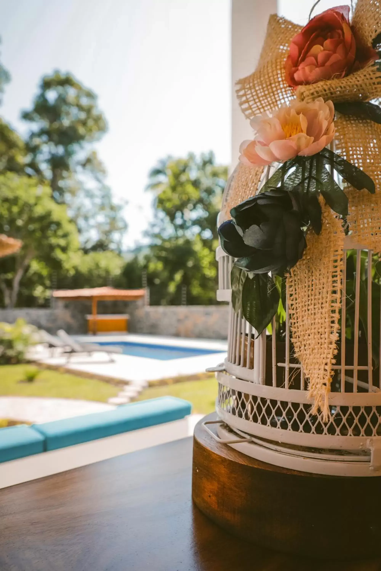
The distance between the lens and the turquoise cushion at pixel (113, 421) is 466 cm.
